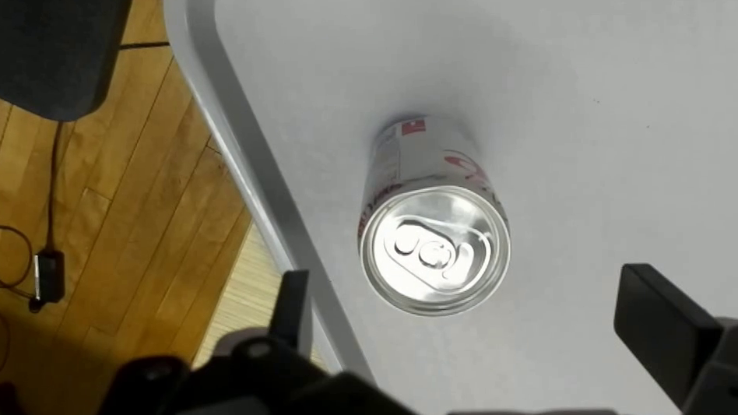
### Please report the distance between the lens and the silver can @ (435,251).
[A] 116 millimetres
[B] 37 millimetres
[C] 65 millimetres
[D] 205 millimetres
[D] 205 millimetres

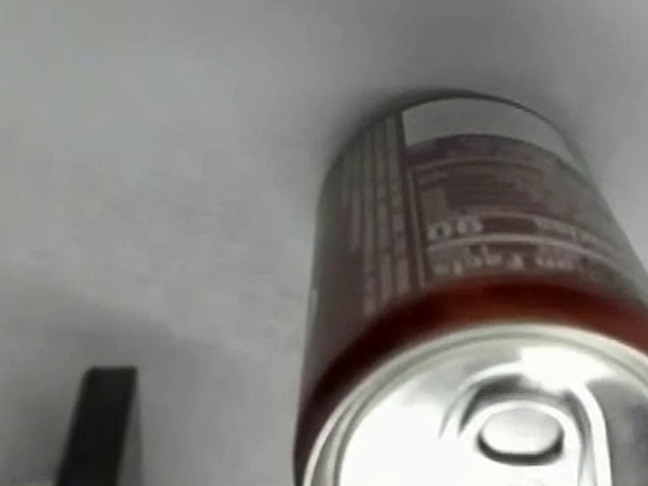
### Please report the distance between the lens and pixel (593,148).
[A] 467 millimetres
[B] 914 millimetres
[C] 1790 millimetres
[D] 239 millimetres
[D] 239 millimetres

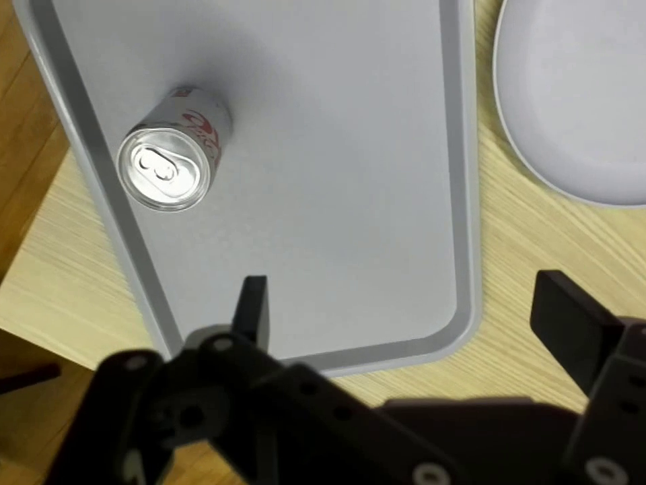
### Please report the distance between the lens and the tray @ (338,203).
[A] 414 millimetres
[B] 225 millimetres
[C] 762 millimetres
[A] 414 millimetres

